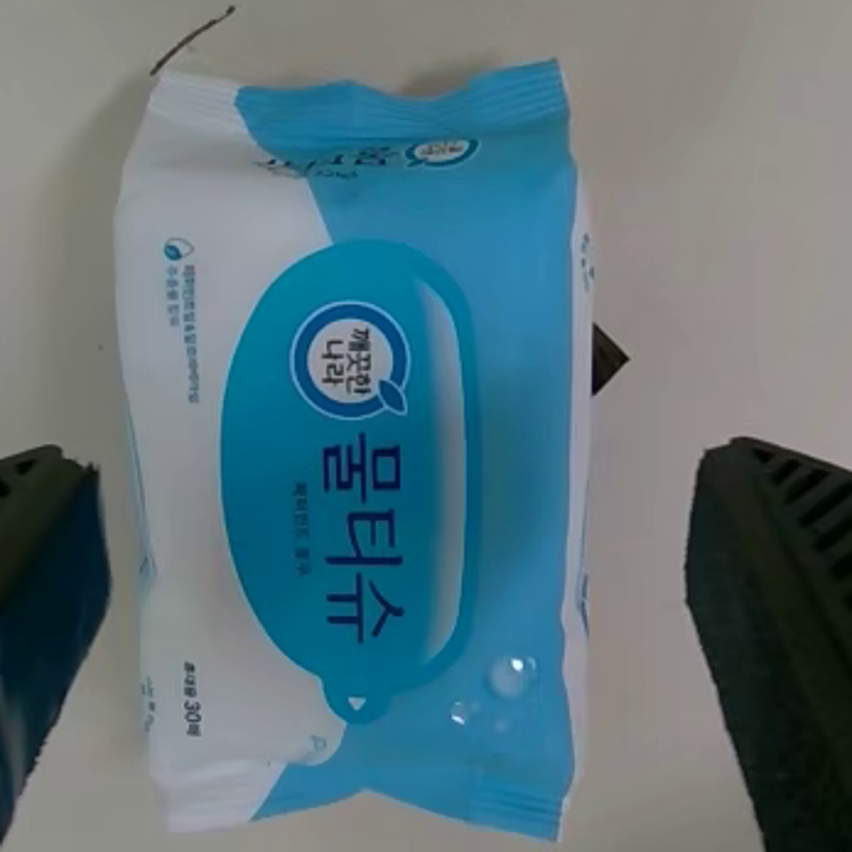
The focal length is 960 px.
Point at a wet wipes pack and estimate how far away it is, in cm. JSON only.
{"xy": [357, 266], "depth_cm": 15.5}
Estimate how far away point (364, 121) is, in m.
0.174
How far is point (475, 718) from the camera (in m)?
0.166
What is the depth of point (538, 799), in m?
0.177
